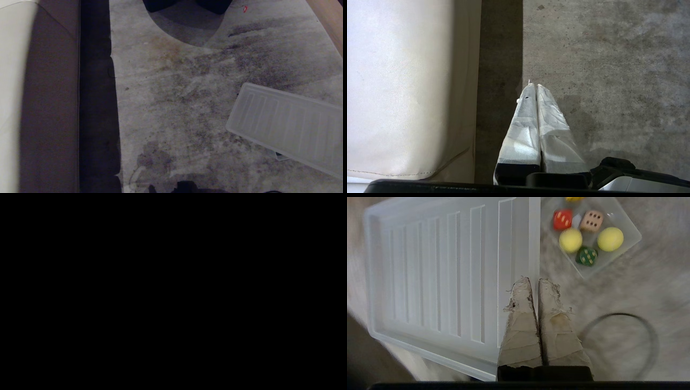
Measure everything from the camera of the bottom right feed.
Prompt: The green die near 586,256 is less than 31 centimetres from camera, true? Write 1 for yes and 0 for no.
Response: 0

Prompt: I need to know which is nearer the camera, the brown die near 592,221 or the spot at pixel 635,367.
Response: The brown die near 592,221

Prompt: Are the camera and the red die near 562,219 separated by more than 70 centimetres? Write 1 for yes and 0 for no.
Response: 0

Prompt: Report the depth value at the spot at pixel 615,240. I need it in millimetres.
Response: 469 millimetres

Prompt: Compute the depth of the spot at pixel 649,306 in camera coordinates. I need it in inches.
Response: 21.6 inches

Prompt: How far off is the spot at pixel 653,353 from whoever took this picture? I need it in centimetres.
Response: 57.6 centimetres

